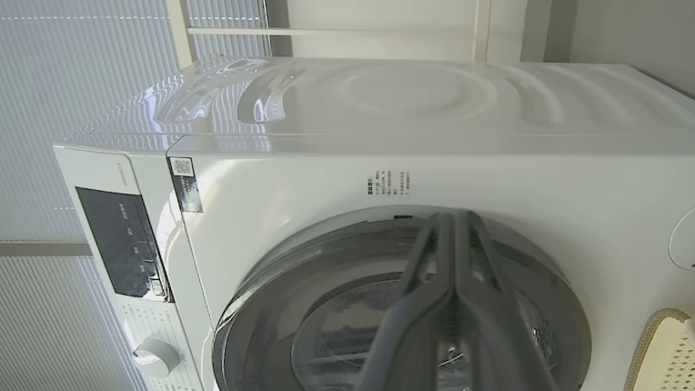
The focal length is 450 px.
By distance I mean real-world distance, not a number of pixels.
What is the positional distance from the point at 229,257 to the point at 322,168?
0.146m

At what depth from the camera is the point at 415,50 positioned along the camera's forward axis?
45.56 inches

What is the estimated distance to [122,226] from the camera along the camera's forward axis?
521 mm

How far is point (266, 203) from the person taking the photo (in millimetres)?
475

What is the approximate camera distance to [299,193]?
0.466m

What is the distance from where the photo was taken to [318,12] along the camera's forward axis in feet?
3.854

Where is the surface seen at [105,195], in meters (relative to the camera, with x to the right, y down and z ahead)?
(-0.239, -0.002, 0.506)

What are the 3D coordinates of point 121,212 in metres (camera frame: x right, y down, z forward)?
(-0.226, 0.015, 0.512)

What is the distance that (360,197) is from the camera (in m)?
0.457

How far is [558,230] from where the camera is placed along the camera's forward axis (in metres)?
0.443

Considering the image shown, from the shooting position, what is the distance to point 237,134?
1.606 ft

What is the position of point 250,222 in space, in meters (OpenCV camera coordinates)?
(-0.095, 0.026, 0.488)

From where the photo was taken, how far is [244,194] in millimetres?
474

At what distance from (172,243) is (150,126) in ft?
0.413
